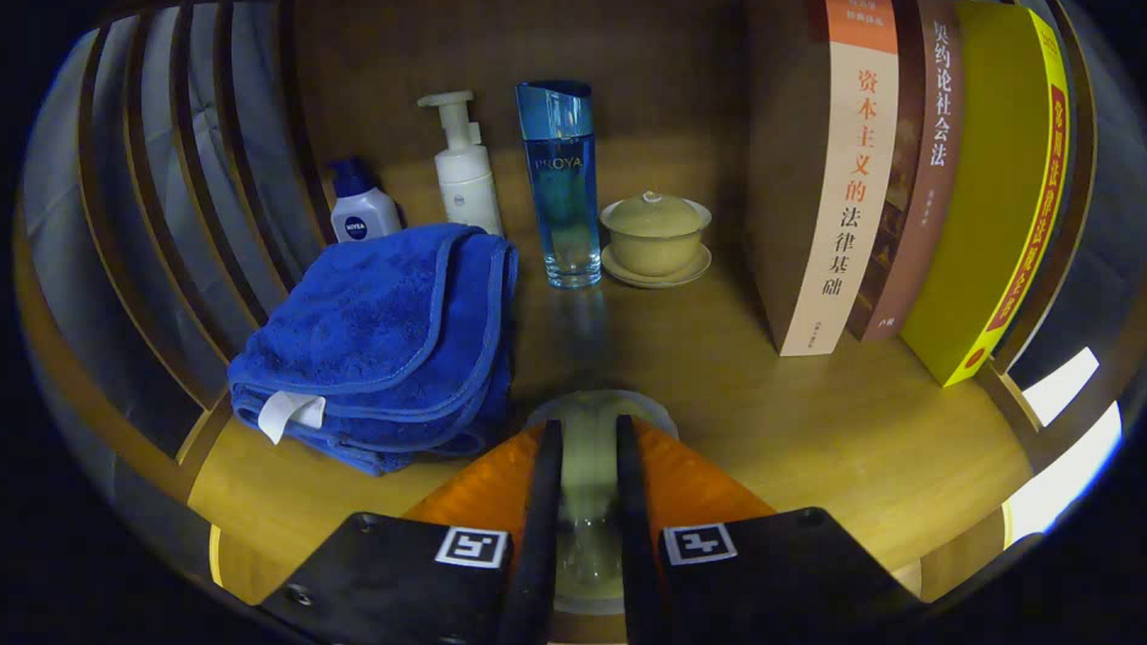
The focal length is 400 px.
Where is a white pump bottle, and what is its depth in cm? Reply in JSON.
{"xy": [462, 167], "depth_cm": 29.7}
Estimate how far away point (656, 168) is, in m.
0.349
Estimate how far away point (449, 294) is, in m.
0.200
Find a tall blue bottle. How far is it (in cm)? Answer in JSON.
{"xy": [562, 185], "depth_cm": 26.1}
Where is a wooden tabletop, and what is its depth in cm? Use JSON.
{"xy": [830, 423], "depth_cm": 18.2}
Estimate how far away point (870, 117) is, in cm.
14.9
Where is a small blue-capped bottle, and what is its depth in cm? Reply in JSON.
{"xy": [362, 204], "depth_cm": 30.2}
